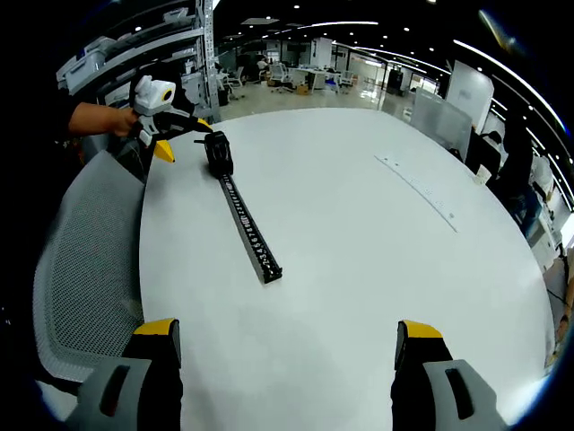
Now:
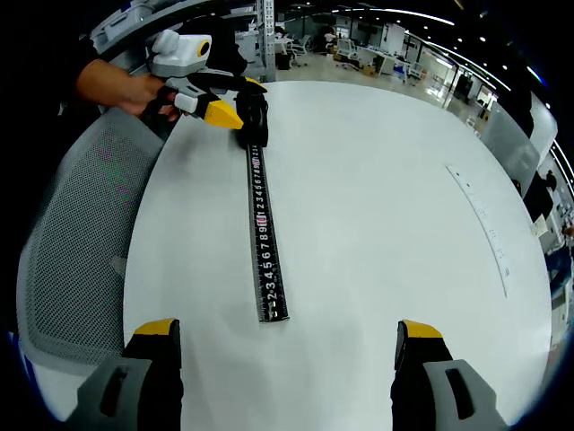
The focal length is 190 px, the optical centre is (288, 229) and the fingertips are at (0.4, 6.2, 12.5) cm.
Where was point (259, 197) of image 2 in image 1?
[238, 208]
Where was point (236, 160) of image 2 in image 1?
[212, 187]
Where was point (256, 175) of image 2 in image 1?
[232, 194]
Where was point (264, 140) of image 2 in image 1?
[230, 169]
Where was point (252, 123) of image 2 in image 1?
[221, 158]
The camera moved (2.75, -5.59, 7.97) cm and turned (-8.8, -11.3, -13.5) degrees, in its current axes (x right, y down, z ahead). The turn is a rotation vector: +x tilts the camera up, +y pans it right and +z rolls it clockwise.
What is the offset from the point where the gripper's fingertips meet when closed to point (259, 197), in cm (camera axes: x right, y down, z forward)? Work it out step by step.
In image 1: (238, 208)
Lens distortion: small
With the camera's turn undone = (238, 208) rotated by (8.8, 11.3, 13.5) degrees = (285, 172)
Parallax in x = 285 - 259 = 26 px
Pixels from centre = 285 - 288 = -3 px
Depth = (focal length * move right - pixels from centre * move ahead) / parallax = (190 * 2.75 - (-3) * 7.97) / 26 = (522.5 - (-23.91)) / 26 = 546.41 / 26 = 21.0 cm
Right of the camera = (x - centre x) * depth / focal length = (259 - 288) * 21.0 / 190 = -3.2 cm
Down from the camera = (y - centre y) * depth / focal length = (197 - 229) * 21.0 / 190 = -3.5 cm
From the fingertips = (right, down, depth) - fingertips = (-3.2, -3.5, 21.0) - (0.4, 6.2, 12.5) = (-3.6, -9.7, 8.5) cm
Between the fingers? no
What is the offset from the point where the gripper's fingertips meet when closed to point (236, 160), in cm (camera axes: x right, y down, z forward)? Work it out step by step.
In image 1: (212, 187)
Lens distortion: too large to triangulate
Depth ≈ 25.6 cm
Right of the camera ≈ -7.6 cm
Down from the camera ≈ -10.0 cm
From the fingertips = (right, down, depth) - fingertips = (-7.6, -10.0, 25.6) - (0.4, 6.2, 12.5) = (-8.0, -16.2, 13.1) cm
Between the fingers? no
